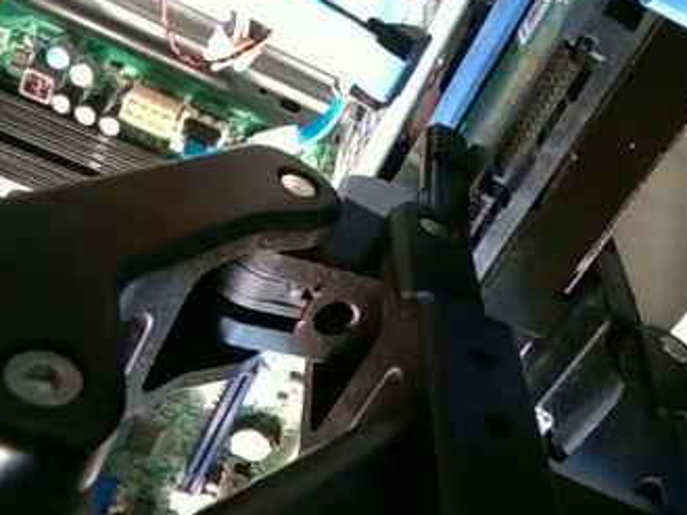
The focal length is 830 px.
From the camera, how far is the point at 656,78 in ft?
0.417

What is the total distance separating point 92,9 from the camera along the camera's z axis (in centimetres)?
31.4

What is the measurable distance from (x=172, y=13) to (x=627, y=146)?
22.5cm

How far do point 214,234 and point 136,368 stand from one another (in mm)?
17

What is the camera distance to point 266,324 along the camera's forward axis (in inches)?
4.46

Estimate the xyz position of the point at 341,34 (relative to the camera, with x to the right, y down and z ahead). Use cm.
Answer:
(0.0, -3.6, 13.3)

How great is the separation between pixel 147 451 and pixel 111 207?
13.83 inches

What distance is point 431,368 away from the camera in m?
0.085

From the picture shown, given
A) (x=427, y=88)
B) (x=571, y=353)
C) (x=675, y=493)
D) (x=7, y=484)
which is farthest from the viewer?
(x=427, y=88)

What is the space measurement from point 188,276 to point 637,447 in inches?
2.42

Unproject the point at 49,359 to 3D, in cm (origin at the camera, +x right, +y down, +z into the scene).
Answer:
(-2.5, 0.9, 7.3)

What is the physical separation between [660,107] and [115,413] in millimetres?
98

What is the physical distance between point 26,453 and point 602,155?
0.100 m

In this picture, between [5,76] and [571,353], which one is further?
[5,76]

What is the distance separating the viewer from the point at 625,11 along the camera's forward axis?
126mm

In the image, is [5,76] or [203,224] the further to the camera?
[5,76]

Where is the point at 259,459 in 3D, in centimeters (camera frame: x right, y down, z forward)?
(-4.0, 9.9, 41.2)

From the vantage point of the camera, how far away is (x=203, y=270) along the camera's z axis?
99 millimetres

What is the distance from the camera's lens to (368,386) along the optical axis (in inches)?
3.94

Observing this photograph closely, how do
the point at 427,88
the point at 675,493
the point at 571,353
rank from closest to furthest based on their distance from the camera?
the point at 675,493
the point at 571,353
the point at 427,88

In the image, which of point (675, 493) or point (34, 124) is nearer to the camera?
point (675, 493)

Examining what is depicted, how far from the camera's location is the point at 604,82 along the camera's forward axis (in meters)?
0.129

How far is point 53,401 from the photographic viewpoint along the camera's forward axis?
0.070m
